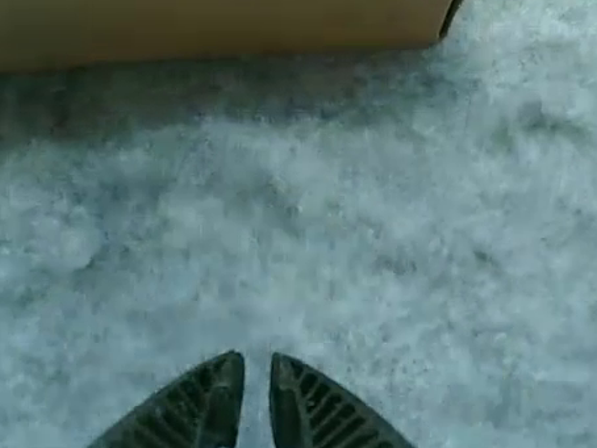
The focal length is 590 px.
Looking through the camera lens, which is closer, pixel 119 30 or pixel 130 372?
pixel 130 372

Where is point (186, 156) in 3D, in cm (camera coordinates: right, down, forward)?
(-3.1, -1.8, 16.2)

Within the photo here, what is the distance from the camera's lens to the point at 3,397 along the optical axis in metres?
0.141

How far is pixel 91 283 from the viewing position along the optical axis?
15.0cm

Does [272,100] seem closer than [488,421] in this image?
No

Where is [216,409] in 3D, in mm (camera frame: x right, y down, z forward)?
(-15, 33, 105)

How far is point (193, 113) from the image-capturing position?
0.167 metres

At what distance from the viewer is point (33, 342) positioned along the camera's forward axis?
0.476 ft

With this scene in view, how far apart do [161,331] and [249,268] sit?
0.027 meters

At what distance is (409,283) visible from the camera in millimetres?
150

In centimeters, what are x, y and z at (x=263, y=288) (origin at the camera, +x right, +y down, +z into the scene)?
(-0.9, 1.6, 14.9)

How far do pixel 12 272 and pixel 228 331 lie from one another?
0.058 m

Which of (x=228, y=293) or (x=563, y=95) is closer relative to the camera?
(x=228, y=293)

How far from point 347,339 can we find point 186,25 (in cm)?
9.5

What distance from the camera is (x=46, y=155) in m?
0.163

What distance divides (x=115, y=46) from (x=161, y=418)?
11.1 cm

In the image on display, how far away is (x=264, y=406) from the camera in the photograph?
0.460 ft

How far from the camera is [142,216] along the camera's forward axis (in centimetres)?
15.6

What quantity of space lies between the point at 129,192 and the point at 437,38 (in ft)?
0.319

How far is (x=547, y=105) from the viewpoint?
0.552ft

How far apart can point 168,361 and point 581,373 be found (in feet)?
0.329
